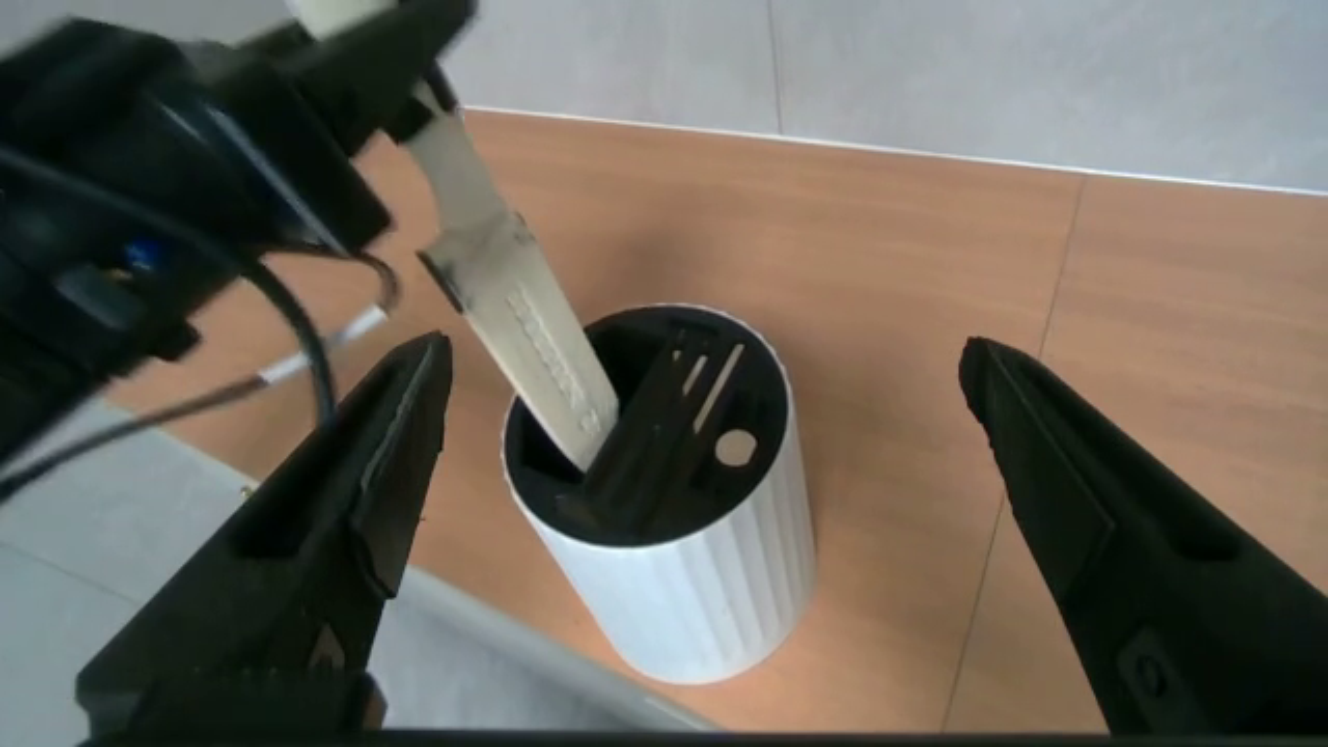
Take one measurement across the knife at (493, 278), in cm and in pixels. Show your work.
Actual size ≈ 4.5 cm
Edges: (451, 303), (541, 251)
Apparent size = √((541 - 451)² + (303 - 251)²) = 104 px
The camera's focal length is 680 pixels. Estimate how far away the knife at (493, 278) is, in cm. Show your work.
Distance from the camera = focal length · actual size / apparent size = 680 · 4.5 / 104 = 29.4 cm
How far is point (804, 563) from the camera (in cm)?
41.8
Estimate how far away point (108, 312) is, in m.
0.186
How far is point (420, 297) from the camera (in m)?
0.765
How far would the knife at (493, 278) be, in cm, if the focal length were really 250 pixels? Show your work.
Distance from the camera = focal length · actual size / apparent size = 250 · 4.5 / 104 = 10.8 cm
